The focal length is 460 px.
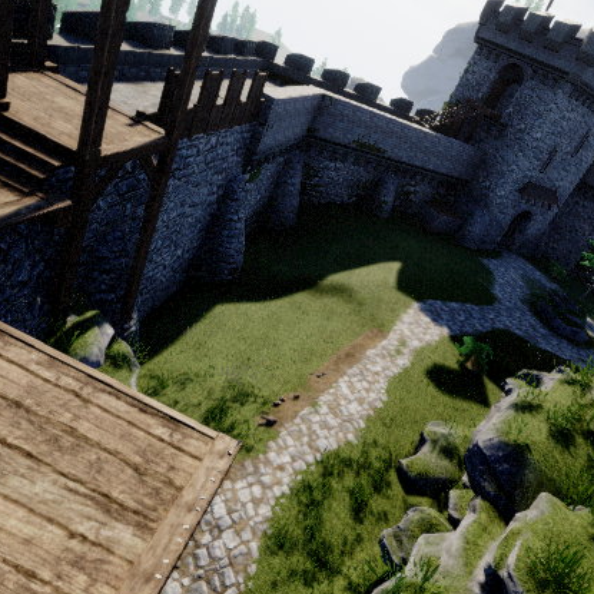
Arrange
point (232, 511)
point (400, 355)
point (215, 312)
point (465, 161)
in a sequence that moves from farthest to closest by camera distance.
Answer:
point (465, 161), point (215, 312), point (400, 355), point (232, 511)

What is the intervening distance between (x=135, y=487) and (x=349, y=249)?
2393cm

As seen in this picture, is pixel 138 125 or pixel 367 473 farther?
pixel 367 473

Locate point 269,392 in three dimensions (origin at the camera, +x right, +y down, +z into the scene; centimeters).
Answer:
(-82, 323, 1609)

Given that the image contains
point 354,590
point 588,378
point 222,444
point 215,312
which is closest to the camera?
point 222,444

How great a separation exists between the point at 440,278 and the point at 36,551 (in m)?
26.1

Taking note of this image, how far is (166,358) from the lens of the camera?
16969mm

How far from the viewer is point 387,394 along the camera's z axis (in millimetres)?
16793

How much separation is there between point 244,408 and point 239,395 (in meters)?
0.60

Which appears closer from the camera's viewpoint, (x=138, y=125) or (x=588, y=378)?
(x=138, y=125)

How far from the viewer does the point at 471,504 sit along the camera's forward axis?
9.73 m

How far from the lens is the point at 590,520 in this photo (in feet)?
27.4

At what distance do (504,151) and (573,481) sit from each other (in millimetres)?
30717

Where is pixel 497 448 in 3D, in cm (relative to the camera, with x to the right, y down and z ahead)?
(461, 345, 1018)

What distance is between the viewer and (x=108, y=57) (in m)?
8.20

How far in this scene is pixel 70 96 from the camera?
38.1ft

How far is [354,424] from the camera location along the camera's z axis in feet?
49.2

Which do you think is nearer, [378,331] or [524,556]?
[524,556]

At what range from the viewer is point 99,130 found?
29.6 feet

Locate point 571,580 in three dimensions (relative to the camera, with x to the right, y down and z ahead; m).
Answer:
(4.20, 4.30, 6.77)

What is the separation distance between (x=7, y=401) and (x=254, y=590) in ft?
24.0

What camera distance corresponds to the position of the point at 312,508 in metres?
12.1

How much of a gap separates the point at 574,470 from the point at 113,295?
511 inches
